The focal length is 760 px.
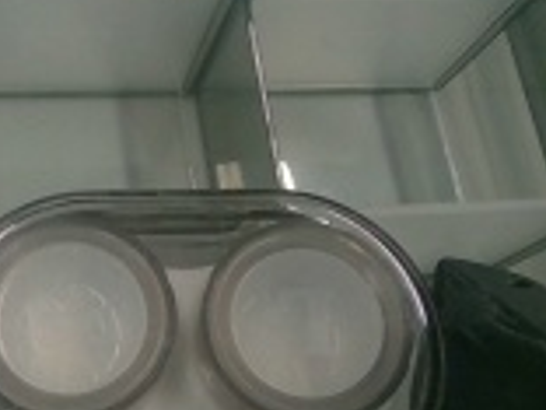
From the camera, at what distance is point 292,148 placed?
18.6cm

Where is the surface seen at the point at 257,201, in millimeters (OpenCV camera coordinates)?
(-2, 0, 86)

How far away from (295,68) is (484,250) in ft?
0.19

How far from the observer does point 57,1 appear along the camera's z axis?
0.14m

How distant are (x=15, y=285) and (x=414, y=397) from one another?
43 mm

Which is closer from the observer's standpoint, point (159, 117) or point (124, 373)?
point (124, 373)

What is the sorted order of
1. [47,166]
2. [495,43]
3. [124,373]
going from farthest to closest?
[495,43] → [47,166] → [124,373]

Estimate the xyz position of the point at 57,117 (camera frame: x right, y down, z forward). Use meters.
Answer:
(-0.048, -0.020, 0.167)

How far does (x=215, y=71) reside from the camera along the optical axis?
0.535ft

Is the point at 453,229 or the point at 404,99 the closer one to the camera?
the point at 453,229

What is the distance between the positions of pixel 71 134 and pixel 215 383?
0.10 m

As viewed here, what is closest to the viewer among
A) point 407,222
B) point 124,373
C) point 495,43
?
point 124,373

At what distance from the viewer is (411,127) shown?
19.9 cm

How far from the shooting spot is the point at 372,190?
0.19 metres

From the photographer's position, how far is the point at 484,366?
0.09 meters

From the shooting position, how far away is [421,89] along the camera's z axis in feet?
0.66

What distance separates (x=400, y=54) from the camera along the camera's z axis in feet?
0.60

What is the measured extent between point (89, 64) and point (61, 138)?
0.02 metres

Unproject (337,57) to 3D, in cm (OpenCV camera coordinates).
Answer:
(1.3, -3.3, 17.9)

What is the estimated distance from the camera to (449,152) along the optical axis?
199mm

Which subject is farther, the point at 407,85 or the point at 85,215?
the point at 407,85

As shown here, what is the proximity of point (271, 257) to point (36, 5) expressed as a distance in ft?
0.27
